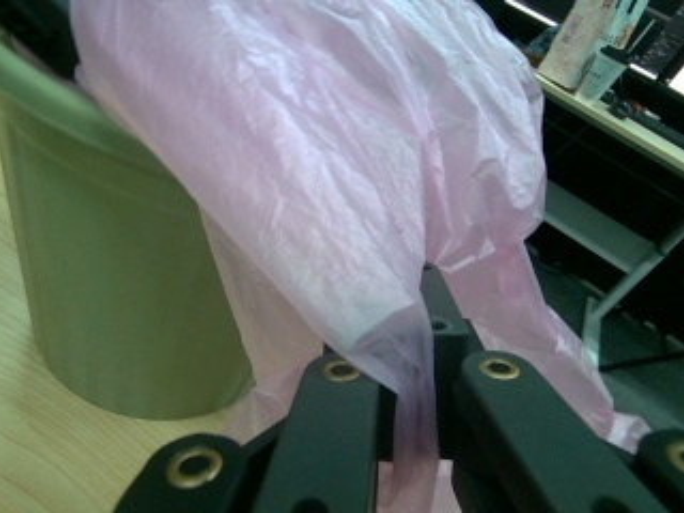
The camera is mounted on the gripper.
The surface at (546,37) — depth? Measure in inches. Around 56.8 inches.
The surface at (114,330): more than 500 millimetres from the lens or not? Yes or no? no
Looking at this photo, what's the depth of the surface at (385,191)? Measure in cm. Close to 9.8 centimetres.
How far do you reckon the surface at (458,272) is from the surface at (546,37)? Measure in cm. Estimated: 158.8 centimetres.
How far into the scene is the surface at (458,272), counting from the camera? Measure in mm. About 151 millimetres from the camera.
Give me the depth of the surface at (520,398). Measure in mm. Approximately 61 millimetres.
